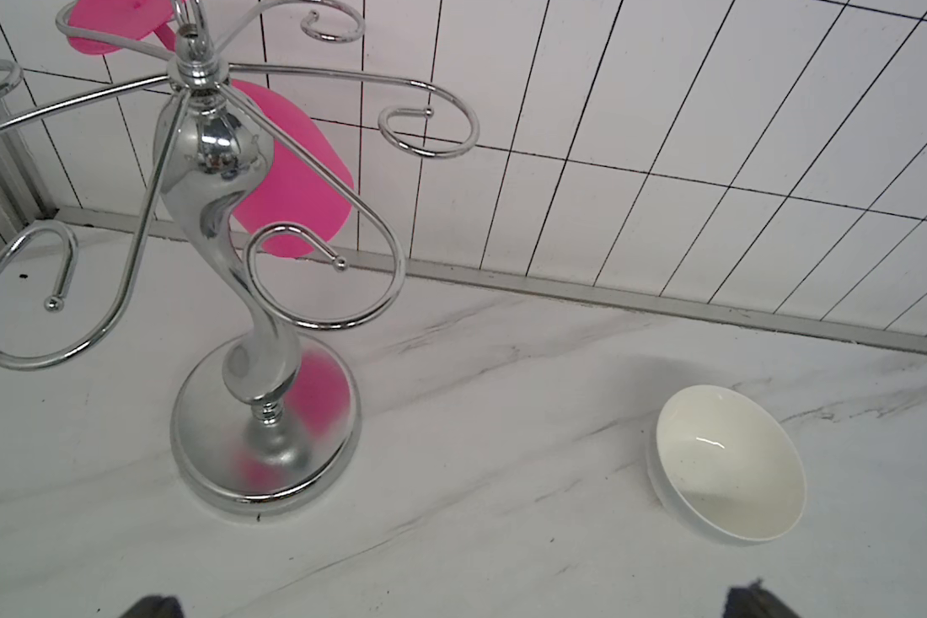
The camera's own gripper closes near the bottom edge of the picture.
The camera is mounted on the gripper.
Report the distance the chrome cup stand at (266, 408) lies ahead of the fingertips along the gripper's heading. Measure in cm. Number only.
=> 28.6
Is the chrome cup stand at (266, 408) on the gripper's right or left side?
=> left
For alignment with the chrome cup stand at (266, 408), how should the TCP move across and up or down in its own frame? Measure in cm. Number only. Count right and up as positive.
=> -12.7, -18.0
